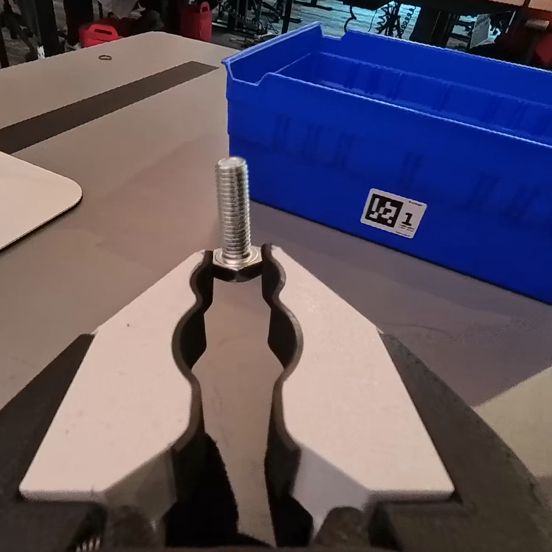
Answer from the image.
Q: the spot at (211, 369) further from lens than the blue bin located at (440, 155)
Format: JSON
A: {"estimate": false}
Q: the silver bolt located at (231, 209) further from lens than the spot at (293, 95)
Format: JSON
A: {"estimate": false}
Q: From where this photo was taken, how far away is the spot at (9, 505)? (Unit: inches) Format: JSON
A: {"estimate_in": 2.2}
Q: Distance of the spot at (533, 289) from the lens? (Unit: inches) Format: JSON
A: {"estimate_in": 12.2}
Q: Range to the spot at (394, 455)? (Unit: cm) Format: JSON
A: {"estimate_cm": 6.9}
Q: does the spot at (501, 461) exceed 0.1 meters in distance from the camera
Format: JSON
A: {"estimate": false}
